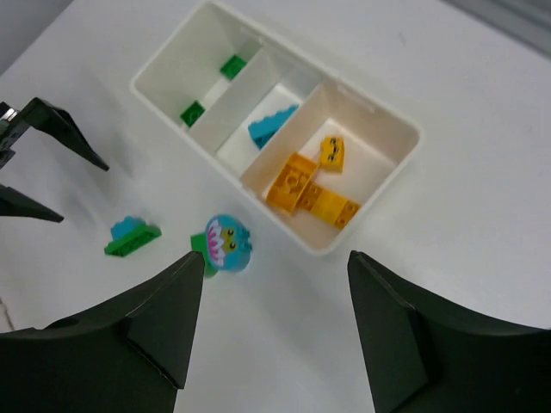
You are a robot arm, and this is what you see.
Would pulling the green lego at (234, 62) toward the cyan-blue lego at (129, 224) mean dragging it to the right in the image? -> no
To put a marker next to the green lego at (234, 62) on the side nearest the cyan-blue lego at (129, 224), should it go on the left or right of the green lego at (234, 62) in the photo? -> left
